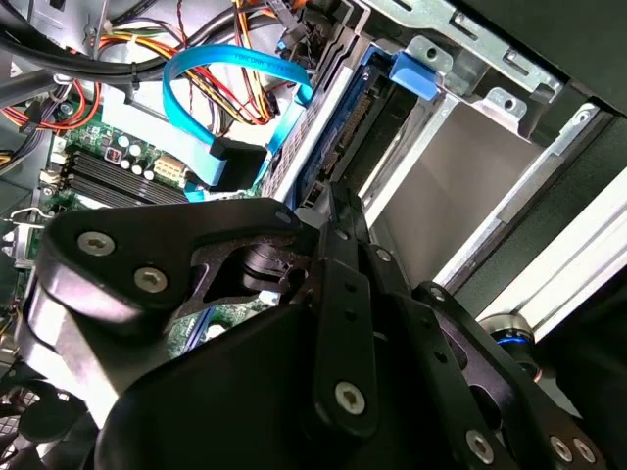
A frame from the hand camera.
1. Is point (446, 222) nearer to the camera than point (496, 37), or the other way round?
Point (496, 37)
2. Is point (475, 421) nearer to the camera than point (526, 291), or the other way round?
Point (475, 421)
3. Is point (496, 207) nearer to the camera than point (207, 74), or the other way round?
Point (496, 207)
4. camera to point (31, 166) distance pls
~0.306m
